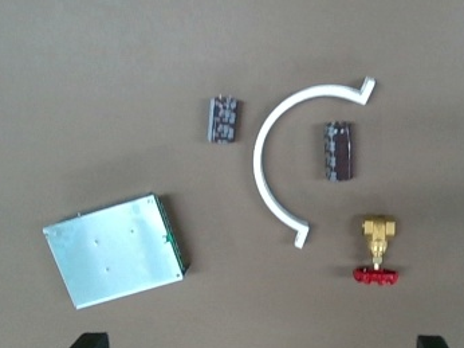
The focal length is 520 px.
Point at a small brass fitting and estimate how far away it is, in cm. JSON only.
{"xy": [378, 227], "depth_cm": 57.1}
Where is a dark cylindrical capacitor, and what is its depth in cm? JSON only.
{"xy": [337, 131], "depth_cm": 54.8}
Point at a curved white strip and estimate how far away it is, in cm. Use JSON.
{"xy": [346, 93], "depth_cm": 54.3}
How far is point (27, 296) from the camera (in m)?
0.616
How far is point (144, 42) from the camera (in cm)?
56.0
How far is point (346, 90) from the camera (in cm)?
54.3
